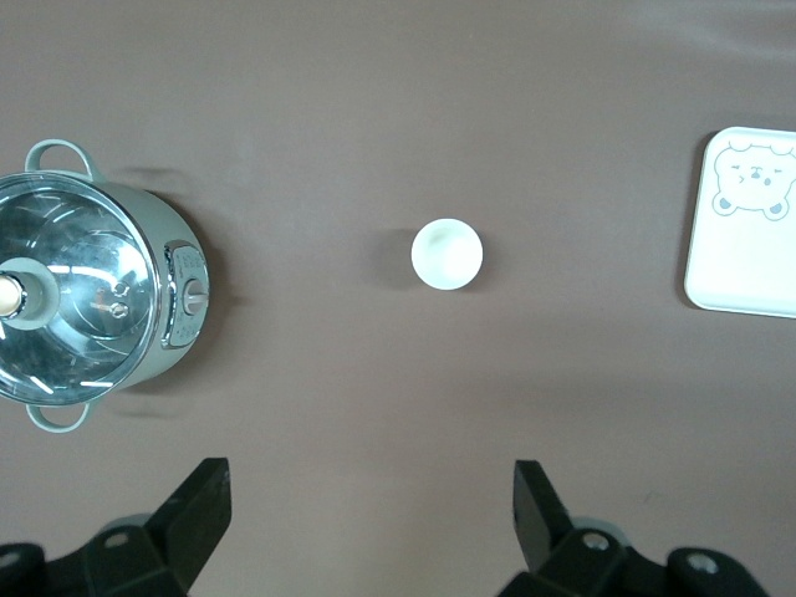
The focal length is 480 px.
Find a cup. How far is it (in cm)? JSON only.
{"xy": [445, 248], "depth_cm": 57.4}
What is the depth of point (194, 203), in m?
0.613
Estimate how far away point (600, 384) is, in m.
0.618
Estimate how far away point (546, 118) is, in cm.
59.0
